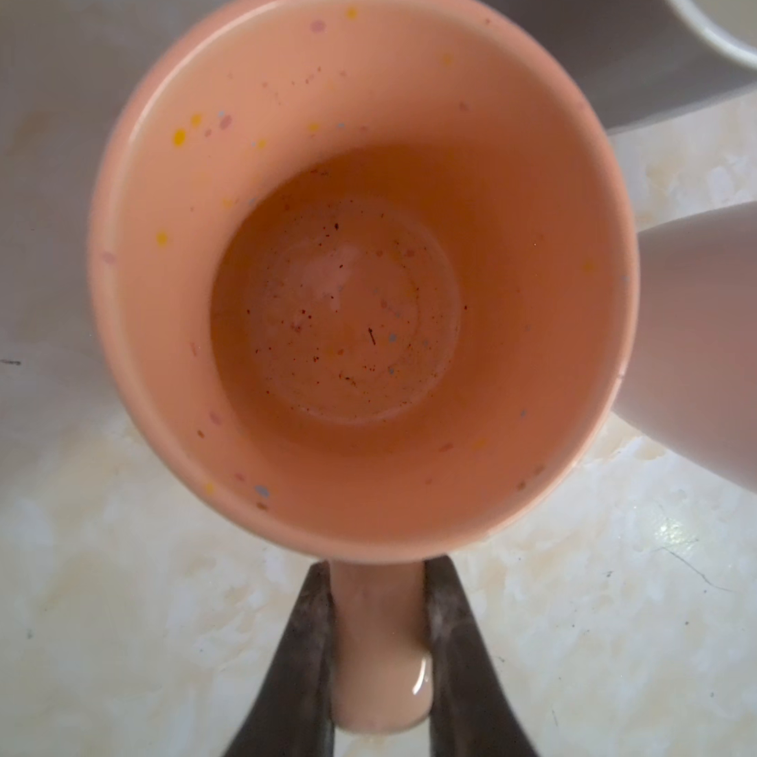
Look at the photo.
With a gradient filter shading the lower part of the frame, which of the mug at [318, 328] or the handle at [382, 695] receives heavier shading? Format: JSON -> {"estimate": "the handle"}
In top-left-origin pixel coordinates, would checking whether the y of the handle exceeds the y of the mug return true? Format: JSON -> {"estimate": "yes"}
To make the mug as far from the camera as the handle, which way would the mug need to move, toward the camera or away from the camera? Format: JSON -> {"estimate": "toward the camera"}
